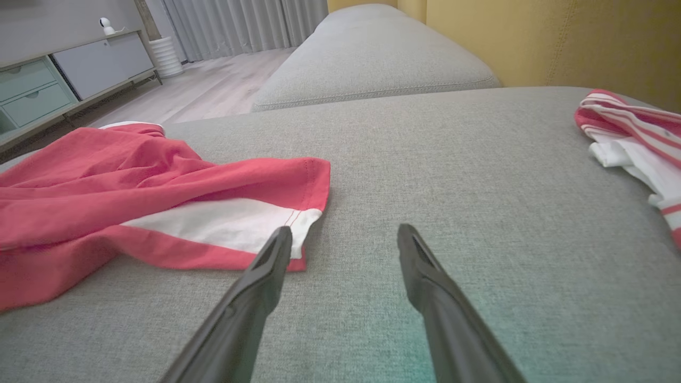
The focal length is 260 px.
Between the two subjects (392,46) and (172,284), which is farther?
(392,46)

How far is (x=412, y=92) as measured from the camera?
523 mm

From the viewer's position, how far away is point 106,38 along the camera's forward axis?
6.427 feet

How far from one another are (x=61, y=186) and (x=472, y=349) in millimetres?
275

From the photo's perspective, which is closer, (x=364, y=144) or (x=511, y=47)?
(x=364, y=144)

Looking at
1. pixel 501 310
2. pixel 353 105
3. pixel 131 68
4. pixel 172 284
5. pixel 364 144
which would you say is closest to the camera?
pixel 501 310

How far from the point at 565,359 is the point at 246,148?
28.8 centimetres

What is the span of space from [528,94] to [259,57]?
3.330 metres

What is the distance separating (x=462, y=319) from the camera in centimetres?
6.6

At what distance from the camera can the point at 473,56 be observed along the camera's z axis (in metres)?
0.595

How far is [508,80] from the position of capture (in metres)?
0.534

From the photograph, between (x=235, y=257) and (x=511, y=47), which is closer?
(x=235, y=257)

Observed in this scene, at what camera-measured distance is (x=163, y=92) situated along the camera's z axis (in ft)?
7.512

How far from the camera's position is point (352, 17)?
1418 millimetres

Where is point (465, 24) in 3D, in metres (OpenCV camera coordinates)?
(0.365, -0.552, 0.749)

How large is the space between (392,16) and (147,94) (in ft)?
7.397

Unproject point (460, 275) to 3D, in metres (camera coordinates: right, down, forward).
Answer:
(0.065, 0.034, 0.142)

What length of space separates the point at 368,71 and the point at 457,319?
592mm

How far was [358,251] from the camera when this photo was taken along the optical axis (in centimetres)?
15.9

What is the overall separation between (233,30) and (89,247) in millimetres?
3929

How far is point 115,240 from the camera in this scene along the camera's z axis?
0.508 feet

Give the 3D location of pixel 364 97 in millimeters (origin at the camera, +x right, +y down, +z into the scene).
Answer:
(48, -236, 534)

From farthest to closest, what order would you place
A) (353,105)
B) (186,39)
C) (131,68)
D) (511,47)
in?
(186,39) > (131,68) > (511,47) > (353,105)
